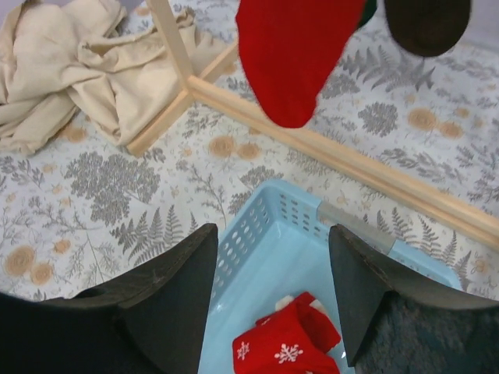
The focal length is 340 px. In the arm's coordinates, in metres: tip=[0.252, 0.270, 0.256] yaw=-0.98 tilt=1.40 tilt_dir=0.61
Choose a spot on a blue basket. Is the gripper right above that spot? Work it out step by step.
Blue basket: pixel (272, 260)
Where the gripper would land: (297, 310)
Error right in the image: about -0.031 m
Error up in the image: about 0.067 m
Image right, in the arm's axes = (cos(yaw), sin(yaw)) = (cos(-0.98), sin(-0.98)) = (0.557, -0.830)
Image up, in the arm's axes = (-sin(yaw), cos(yaw)) = (0.830, 0.557)
Move = error right * image right + error up * image up = -0.031 * (0.557, -0.830) + 0.067 * (0.830, 0.557) = (0.038, 0.063) m
Target = tip + move = (0.252, 0.270) + (0.038, 0.063) = (0.290, 0.333) m
Distance to move = sqrt(0.038^2 + 0.063^2) = 0.074 m
Lined up (within 0.02 m)? 0.074 >= 0.02, so no
